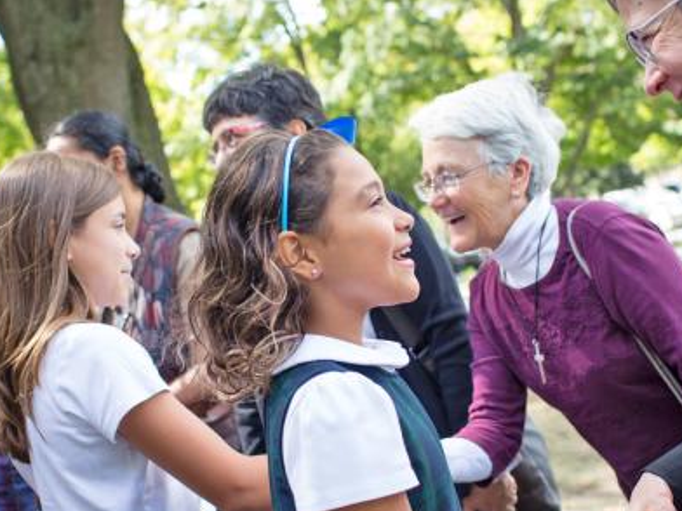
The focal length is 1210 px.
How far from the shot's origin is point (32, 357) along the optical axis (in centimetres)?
259

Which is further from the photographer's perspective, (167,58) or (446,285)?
(167,58)

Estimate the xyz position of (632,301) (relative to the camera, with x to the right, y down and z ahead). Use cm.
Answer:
(69, 11, 287)

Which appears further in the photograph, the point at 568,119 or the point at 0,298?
the point at 568,119

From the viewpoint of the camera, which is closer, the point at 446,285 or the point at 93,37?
the point at 446,285

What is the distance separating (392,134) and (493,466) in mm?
21823

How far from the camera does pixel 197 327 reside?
2220 millimetres

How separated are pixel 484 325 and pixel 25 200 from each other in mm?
1280

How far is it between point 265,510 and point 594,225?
108 centimetres

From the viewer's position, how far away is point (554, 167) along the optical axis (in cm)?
329

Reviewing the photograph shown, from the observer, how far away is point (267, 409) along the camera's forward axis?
205cm

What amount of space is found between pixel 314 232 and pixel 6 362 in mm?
921

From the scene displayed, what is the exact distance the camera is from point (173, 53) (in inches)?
850

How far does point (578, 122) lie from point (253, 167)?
23595 mm

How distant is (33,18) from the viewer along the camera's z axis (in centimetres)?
840

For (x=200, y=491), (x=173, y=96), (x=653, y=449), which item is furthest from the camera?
(x=173, y=96)

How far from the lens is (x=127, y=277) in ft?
9.63

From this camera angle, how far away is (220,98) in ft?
12.5

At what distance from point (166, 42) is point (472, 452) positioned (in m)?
18.4

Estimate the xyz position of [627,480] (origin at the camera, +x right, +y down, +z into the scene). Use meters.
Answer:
(0.73, 0.58, 3.08)

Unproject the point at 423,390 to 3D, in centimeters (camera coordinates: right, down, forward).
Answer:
(24, 39, 347)

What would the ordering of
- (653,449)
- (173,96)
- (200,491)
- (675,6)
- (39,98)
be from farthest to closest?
(173,96) → (39,98) → (653,449) → (200,491) → (675,6)

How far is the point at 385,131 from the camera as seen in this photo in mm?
24560
